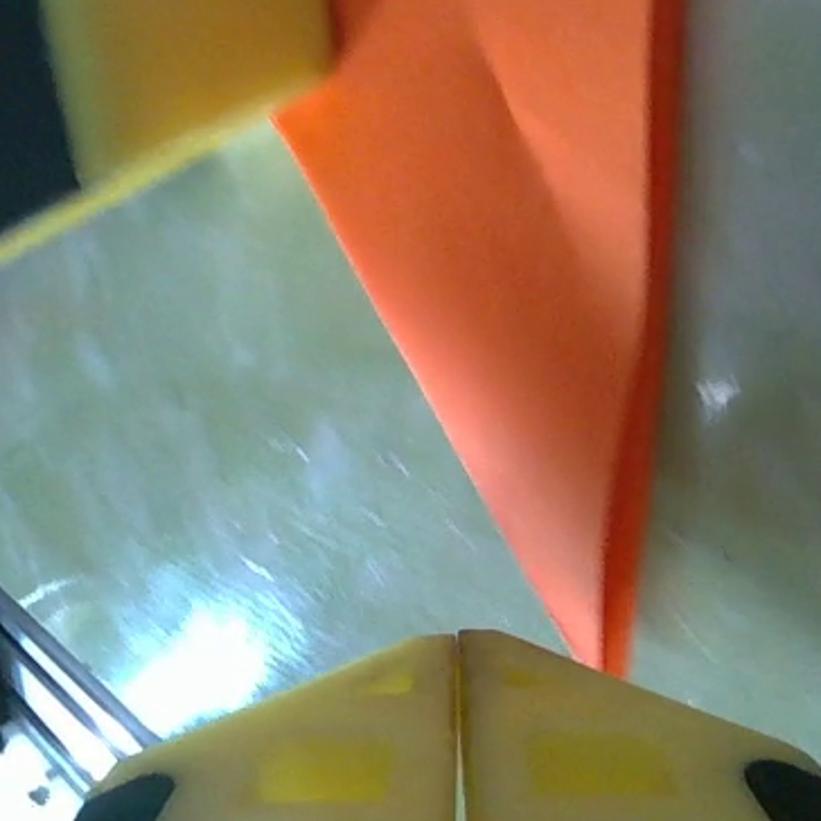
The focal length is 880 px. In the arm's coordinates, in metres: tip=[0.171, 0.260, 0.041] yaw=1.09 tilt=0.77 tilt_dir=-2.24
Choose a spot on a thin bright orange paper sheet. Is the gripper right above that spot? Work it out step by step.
Thin bright orange paper sheet: at (483, 147)
Going straight down, the gripper lands at: (604, 567)
Error right in the picture ≈ -0.019 m
Error up in the picture ≈ 0.052 m
Picture right, in the arm's axes = (cos(yaw), sin(yaw)) = (cos(1.09), sin(1.09)) = (0.462, 0.887)
Picture up, in the arm's axes = (-sin(yaw), cos(yaw)) = (-0.887, 0.462)
Move = error right × picture right + error up × picture up = -0.019 × (0.462, 0.887) + 0.052 × (-0.887, 0.462) = (-0.055, 0.007) m
Goal = tip + move = (0.171, 0.260) + (-0.055, 0.007) = (0.116, 0.267) m
Distance to move = √((-0.055)² + 0.007²) = 0.055 m
Lined up (within 0.02 m)? 0.055 ≥ 0.02, so no
